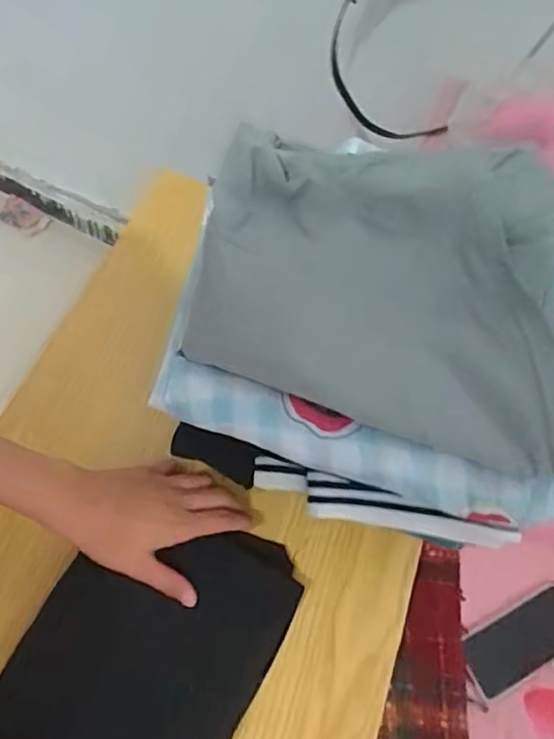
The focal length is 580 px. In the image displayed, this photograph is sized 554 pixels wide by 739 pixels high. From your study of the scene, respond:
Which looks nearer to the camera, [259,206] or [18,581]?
[259,206]

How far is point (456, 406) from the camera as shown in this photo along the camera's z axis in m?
0.343

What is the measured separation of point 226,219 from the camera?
0.363m

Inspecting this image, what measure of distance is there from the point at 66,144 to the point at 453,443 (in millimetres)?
1234

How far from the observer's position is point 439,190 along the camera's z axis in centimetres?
38.6

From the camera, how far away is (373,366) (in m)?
0.358

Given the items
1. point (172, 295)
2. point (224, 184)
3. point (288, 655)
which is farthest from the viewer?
point (172, 295)

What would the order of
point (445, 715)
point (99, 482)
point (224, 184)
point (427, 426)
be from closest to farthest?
point (427, 426)
point (224, 184)
point (99, 482)
point (445, 715)

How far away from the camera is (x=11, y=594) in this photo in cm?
45.3

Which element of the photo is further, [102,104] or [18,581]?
[102,104]

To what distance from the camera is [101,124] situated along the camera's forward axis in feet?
3.796

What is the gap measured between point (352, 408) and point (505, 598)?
0.592 m

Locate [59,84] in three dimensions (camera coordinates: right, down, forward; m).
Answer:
(-0.461, -0.605, 1.141)

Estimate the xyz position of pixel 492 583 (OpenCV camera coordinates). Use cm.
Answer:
(27.8, 27.8, 81.1)

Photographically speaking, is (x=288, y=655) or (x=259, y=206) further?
(x=288, y=655)

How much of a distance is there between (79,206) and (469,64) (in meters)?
1.093

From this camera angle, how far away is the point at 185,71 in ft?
3.166

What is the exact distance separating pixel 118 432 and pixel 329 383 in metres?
0.331

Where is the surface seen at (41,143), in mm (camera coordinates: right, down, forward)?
(-575, -553, 1317)

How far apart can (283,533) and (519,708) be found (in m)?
0.467

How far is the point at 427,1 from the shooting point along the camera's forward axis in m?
0.724

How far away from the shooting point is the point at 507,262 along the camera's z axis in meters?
0.359

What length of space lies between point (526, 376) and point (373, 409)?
84 millimetres
